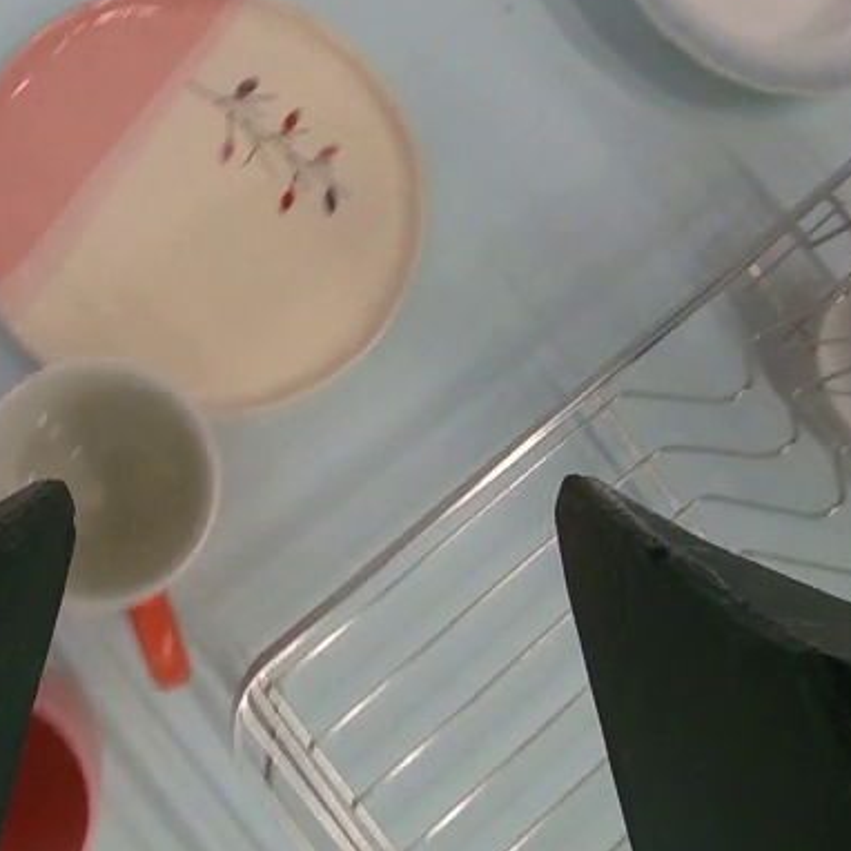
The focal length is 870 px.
Considering only the image's vertical axis, the way the pink-and-cream plate at pixel (192, 174) lies from the mug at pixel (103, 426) is up.
Side of the gripper the mug is on (as seen in the image): left
The sideways direction that takes the gripper away from the pink-and-cream plate at pixel (192, 174) is right.
